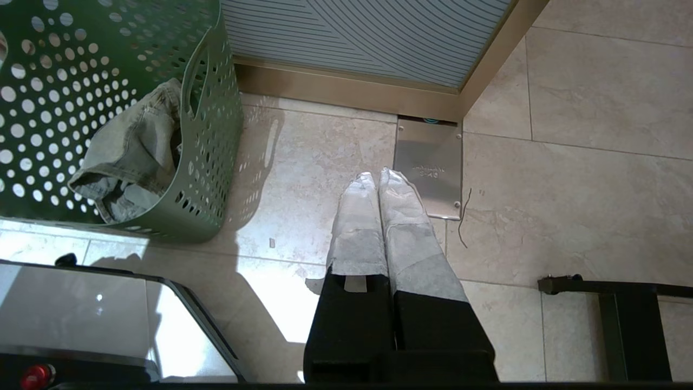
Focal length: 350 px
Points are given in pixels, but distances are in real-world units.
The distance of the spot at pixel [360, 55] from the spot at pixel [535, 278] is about 61.2 cm.
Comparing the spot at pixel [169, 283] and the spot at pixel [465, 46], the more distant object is the spot at pixel [465, 46].
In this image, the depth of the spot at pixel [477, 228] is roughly 80.3 cm.
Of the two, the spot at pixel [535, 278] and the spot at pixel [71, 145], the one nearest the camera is the spot at pixel [71, 145].
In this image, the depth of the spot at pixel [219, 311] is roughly 66.3 cm.
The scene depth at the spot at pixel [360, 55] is 68.5 cm.
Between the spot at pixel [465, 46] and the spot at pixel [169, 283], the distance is 61.0 cm.
